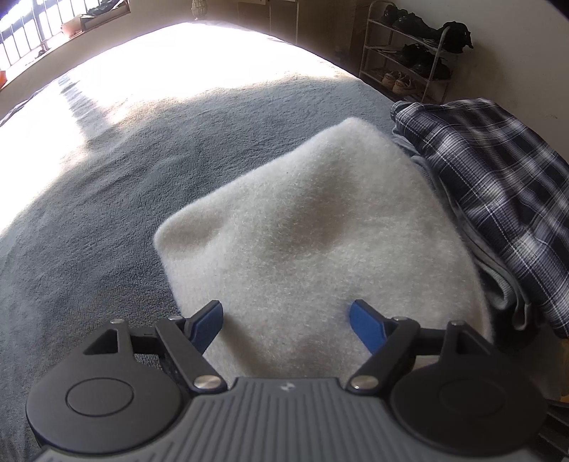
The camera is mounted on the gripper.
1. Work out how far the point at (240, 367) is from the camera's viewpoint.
12.9 centimetres
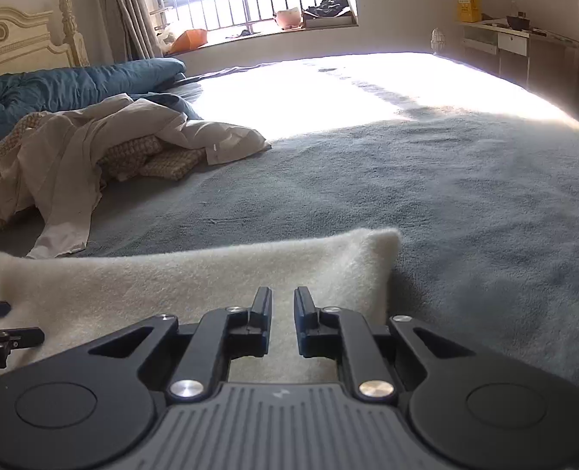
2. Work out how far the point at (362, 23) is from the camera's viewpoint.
176.4 centimetres
